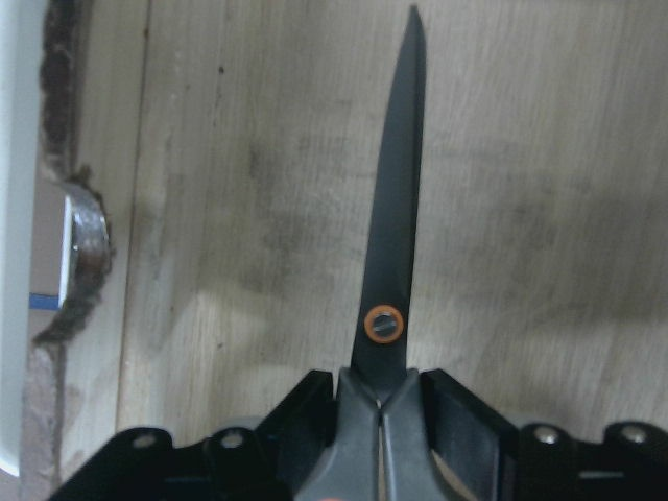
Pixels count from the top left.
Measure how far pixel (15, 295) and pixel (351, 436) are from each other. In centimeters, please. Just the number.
11.4
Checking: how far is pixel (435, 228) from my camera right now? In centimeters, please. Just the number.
17.1
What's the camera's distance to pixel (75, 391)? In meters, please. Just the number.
0.125
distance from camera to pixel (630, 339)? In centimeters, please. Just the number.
17.2
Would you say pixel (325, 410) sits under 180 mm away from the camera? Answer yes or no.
Yes
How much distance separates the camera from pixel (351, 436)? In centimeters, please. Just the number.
12.8
